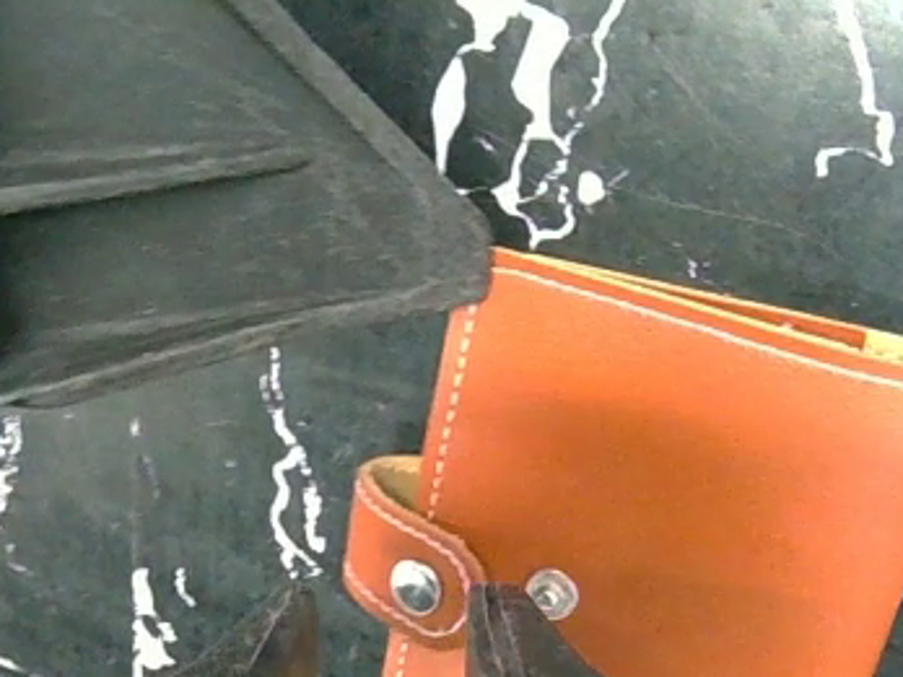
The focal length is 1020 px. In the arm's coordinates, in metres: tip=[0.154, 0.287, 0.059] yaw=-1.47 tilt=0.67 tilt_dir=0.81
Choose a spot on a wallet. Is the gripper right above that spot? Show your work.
Wallet: at (707, 475)
Where the gripper would land: (445, 552)
Offset right in the image ≈ 0.039 m
Offset up in the image ≈ 0.018 m
Image right, in the arm's axes = (cos(yaw), sin(yaw)) = (cos(-1.47), sin(-1.47)) = (0.101, -0.995)
Image up, in the arm's axes = (-sin(yaw), cos(yaw)) = (0.995, 0.101)
Move = offset right × image right + offset up × image up = 0.039 × (0.101, -0.995) + 0.018 × (0.995, 0.101) = (0.022, -0.037) m
Target = tip + move = (0.154, 0.287) + (0.022, -0.037) = (0.176, 0.250) m
Distance to move = √(0.022² + (-0.037)²) = 0.043 m
Lined up (within 0.02 m)? 0.043 ≥ 0.02, so no
